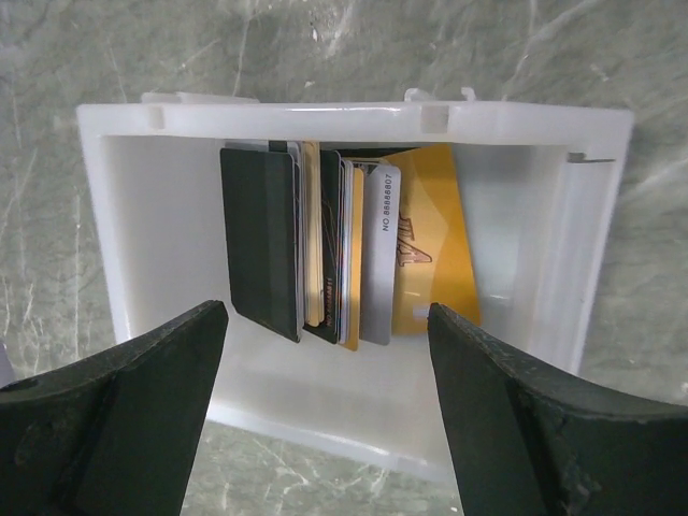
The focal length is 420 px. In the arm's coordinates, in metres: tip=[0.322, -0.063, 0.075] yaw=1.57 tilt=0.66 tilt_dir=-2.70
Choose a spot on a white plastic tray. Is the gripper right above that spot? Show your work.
White plastic tray: pixel (514, 242)
Spot straight below the gripper: (381, 274)
Error right in the picture: about 0.056 m
Error up in the picture: about 0.015 m
Picture right, in the arm's axes = (cos(yaw), sin(yaw)) = (cos(1.57), sin(1.57)) = (0.001, 1.000)
Picture up, in the arm's axes = (-sin(yaw), cos(yaw)) = (-1.000, 0.001)
Move = error right * picture right + error up * picture up = 0.056 * (0.001, 1.000) + 0.015 * (-1.000, 0.001) = (-0.015, 0.056) m
Goal = tip + move = (0.322, -0.063) + (-0.015, 0.056) = (0.307, -0.007) m
Length of the move = sqrt((-0.015)^2 + 0.056^2) = 0.058 m
Lined up (within 0.02 m)? 0.058 >= 0.02, so no
